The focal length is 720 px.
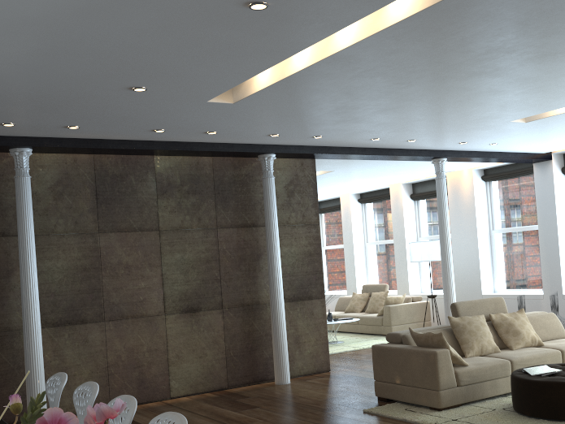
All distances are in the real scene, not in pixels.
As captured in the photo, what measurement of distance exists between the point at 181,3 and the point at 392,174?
9.44 metres

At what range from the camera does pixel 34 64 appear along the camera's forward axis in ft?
16.7

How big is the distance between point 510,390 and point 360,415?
5.17 ft

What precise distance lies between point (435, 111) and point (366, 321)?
22.6 feet

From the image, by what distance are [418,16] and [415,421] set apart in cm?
357

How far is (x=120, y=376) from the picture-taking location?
8.22 m

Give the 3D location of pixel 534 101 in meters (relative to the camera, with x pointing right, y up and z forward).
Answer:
(2.60, 1.14, 7.39)

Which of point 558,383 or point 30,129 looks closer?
point 558,383

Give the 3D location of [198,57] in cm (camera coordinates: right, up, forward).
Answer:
(-58, 108, 514)

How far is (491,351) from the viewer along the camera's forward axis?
7.51 metres

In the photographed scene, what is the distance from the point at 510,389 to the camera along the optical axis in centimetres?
710

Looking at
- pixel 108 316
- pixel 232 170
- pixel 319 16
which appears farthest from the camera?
pixel 232 170

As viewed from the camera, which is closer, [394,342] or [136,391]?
[394,342]

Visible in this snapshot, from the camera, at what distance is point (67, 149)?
7.89 meters

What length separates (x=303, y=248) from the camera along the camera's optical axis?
31.6ft

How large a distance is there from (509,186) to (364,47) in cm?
864

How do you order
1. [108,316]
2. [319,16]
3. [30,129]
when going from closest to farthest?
[319,16] → [30,129] → [108,316]

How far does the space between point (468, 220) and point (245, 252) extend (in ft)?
19.0

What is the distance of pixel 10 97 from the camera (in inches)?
233

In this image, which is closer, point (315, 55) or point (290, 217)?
point (315, 55)

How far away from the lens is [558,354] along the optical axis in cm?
749

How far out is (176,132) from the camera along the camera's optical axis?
787 centimetres

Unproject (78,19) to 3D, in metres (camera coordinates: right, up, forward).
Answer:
(-1.17, 1.11, 4.25)
